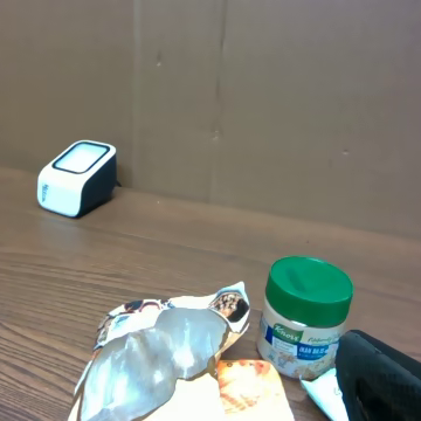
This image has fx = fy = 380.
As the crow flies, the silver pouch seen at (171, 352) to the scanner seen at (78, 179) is 34.5 centimeters.
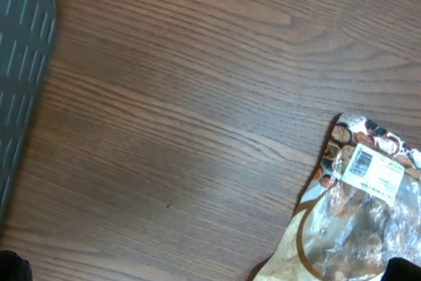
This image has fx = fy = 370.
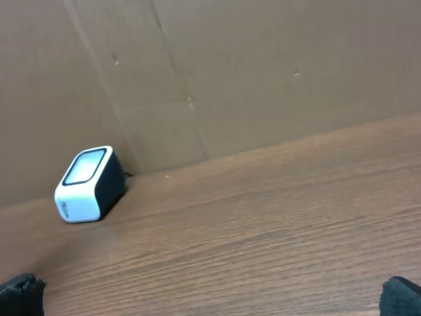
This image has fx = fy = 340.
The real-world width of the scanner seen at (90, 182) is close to 12.8 centimeters.
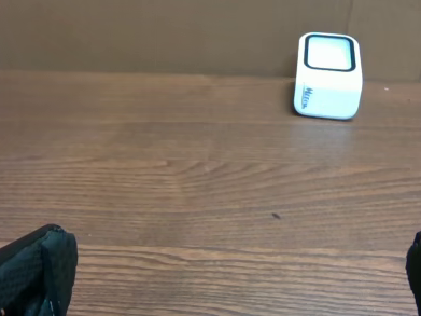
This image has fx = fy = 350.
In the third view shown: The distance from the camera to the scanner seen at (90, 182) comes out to 56.6 centimeters.
